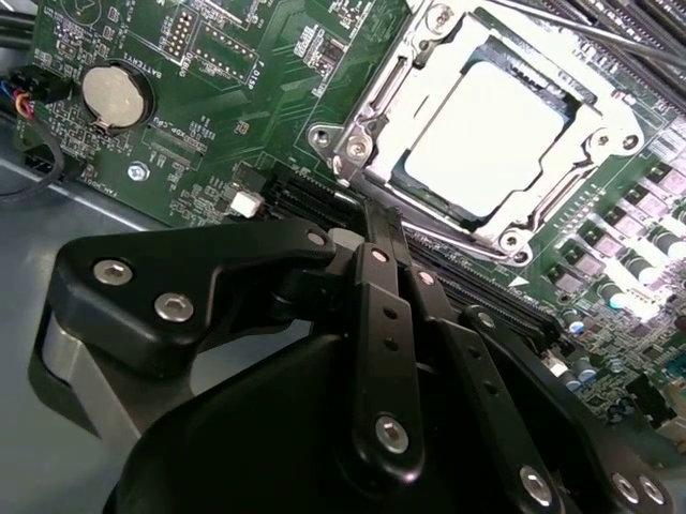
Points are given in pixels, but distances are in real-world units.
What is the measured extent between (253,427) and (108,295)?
0.103ft

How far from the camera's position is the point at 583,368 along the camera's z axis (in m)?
0.197

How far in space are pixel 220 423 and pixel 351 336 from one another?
32mm

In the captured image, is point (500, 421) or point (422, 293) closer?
point (500, 421)

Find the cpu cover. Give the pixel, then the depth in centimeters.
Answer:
[493, 137], 14.2 centimeters

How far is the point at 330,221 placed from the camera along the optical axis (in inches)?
6.39

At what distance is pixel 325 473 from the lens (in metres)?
0.062

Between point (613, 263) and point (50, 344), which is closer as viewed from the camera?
point (50, 344)

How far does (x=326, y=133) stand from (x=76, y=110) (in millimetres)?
88

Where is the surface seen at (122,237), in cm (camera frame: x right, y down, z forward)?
(-4.2, -0.3, 8.1)

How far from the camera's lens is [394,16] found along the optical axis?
0.131 metres

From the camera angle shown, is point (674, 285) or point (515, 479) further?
point (674, 285)

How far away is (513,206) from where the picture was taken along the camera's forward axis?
155mm

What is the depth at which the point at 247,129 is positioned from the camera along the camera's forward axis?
0.150 m

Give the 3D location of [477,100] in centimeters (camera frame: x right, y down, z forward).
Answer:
(4.3, -5.0, 13.5)

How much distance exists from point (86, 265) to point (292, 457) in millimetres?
46

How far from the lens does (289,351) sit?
0.082 metres

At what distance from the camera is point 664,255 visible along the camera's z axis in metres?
0.171
